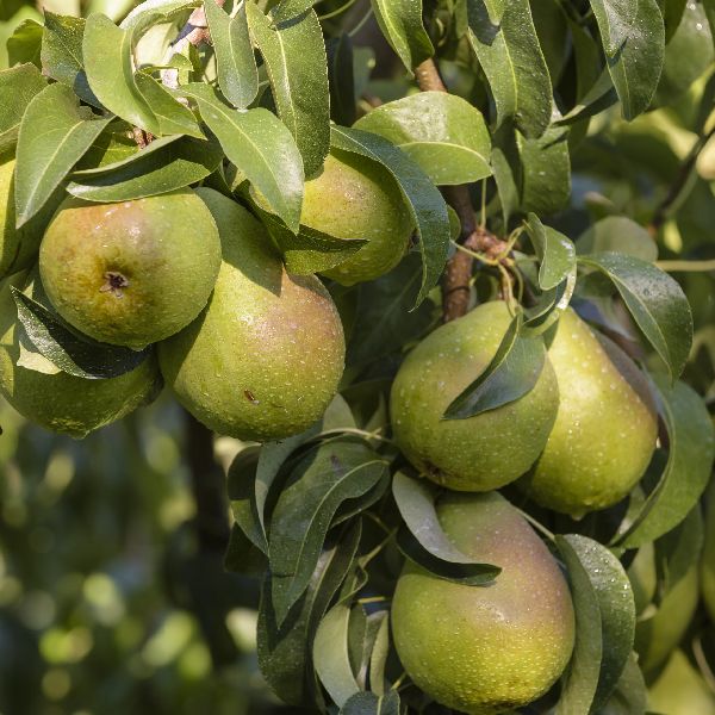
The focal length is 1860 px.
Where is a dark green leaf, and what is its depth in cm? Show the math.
Position in the image: (314, 511)
Opposite edges: (278, 621), (352, 442)
Size in pixels = √((352 − 278)² + (621 − 442)²) = 194 px
Actual size ≈ 7.7 cm
Distance = focal length × actual size ÷ size in pixels = 1860 × 7.7 ÷ 194 = 73.8 cm
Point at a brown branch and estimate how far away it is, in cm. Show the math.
Position in the image: (467, 223)
Opposite edges: (434, 61), (467, 309)
Size in pixels = √((467 − 434)² + (309 − 61)²) = 250 px
Actual size ≈ 10.6 cm
Distance = focal length × actual size ÷ size in pixels = 1860 × 10.6 ÷ 250 = 78.9 cm
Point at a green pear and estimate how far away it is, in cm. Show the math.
Position in the image: (256, 341)
Opposite edges: (242, 207), (263, 439)
Size in pixels = √((263 − 242)² + (439 − 207)²) = 233 px
Actual size ≈ 8.2 cm
Distance = focal length × actual size ÷ size in pixels = 1860 × 8.2 ÷ 233 = 65.5 cm
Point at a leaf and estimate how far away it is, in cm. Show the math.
Position in the image: (303, 620)
Opposite edges: (274, 689), (358, 520)
Size in pixels = √((358 − 274)² + (689 − 520)²) = 189 px
Actual size ≈ 7.7 cm
Distance = focal length × actual size ÷ size in pixels = 1860 × 7.7 ÷ 189 = 75.8 cm
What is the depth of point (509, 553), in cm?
74.1
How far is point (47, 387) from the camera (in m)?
0.671
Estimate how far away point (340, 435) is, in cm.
77.7
